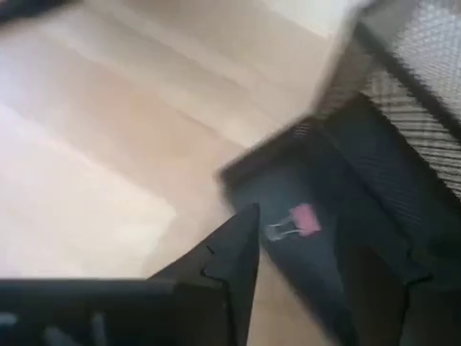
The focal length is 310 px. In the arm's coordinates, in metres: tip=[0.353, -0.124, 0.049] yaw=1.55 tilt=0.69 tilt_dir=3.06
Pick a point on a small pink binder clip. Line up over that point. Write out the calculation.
Small pink binder clip: pixel (295, 223)
Where the gripper would land: (281, 242)
Gap right in the picture: about 0.008 m
Gap up in the picture: about 0.010 m
Picture right, in the arm's axes = (cos(yaw), sin(yaw)) = (cos(1.55), sin(1.55)) = (0.021, 1.000)
Picture up, in the arm's axes = (-sin(yaw), cos(yaw)) = (-1.000, 0.021)
Move = gap right * picture right + gap up * picture up = 0.008 * (0.021, 1.000) + 0.010 * (-1.000, 0.021) = (-0.010, 0.008) m
Target = tip + move = (0.353, -0.124) + (-0.010, 0.008) = (0.343, -0.116) m
Length of the move = sqrt((-0.010)^2 + 0.008^2) = 0.013 m
Lined up before the move (within 0.02 m)? 0.013 < 0.02, so yes
